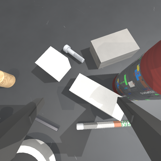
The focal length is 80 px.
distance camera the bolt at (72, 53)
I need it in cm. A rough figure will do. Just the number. 18
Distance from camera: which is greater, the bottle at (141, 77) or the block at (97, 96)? block
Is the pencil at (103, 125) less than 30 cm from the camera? Yes
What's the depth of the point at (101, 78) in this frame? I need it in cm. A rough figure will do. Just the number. 17
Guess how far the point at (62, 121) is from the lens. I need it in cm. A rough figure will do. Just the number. 16
